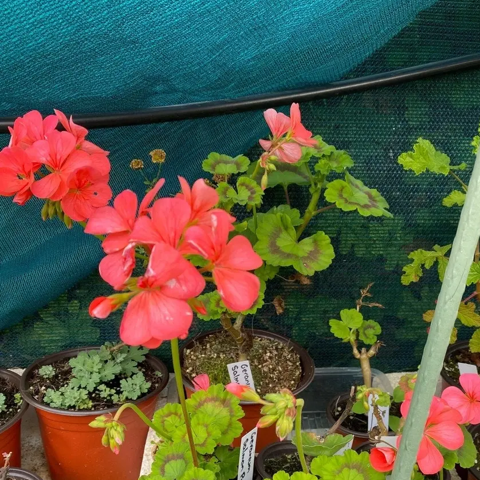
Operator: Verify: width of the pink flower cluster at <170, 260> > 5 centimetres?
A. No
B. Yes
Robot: B
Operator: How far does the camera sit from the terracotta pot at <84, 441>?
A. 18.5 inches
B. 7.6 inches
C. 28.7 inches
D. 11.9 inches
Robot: C
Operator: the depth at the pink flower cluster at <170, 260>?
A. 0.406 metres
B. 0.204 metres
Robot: A
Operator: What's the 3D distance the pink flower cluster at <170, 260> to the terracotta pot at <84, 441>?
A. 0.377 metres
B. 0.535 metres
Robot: A
